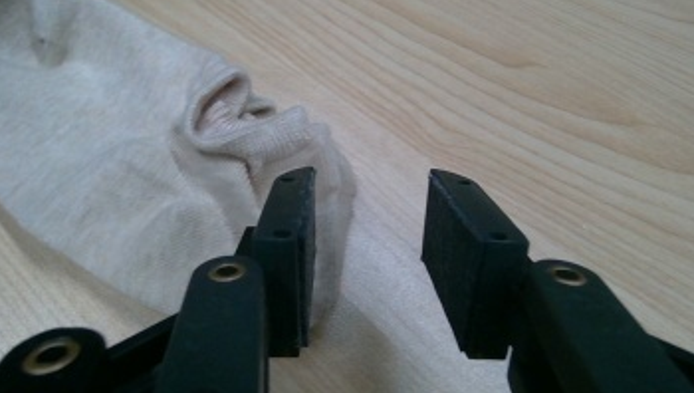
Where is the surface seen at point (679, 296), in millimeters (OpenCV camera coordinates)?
(108, 33, 142)

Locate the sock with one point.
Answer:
(96, 161)

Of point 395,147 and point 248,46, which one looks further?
point 248,46

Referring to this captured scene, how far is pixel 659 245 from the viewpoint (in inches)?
6.01

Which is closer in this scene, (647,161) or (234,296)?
(234,296)

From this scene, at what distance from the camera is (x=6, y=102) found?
0.495 feet

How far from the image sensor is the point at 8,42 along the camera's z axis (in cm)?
16.0

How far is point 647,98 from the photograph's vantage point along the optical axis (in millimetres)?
195

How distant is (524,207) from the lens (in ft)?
0.513

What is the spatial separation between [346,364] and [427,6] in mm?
178

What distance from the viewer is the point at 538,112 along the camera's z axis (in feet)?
0.602

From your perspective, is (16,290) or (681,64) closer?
(16,290)

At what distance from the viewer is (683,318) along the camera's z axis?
5.45 inches

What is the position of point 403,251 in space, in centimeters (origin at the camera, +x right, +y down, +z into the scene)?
(1.8, 1.8, 14.2)

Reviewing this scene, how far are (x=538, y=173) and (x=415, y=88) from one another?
0.061m

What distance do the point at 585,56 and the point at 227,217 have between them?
0.187m

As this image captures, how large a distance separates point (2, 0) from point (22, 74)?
29 millimetres

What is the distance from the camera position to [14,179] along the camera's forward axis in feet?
0.428
